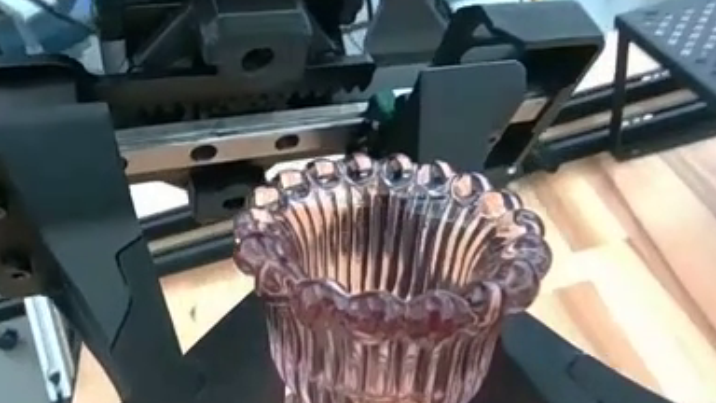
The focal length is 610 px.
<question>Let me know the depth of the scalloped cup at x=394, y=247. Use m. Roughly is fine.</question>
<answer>0.09 m or so.</answer>
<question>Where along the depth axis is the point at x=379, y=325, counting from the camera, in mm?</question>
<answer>It's about 71 mm away.</answer>
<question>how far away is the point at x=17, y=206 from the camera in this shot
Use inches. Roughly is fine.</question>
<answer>It's about 4 in away.</answer>
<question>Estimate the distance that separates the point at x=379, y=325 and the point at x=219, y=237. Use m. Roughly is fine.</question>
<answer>Around 0.52 m, point to point.</answer>
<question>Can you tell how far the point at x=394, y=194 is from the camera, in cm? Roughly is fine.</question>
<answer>It's about 9 cm away.</answer>
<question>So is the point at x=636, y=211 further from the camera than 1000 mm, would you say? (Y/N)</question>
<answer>N.</answer>
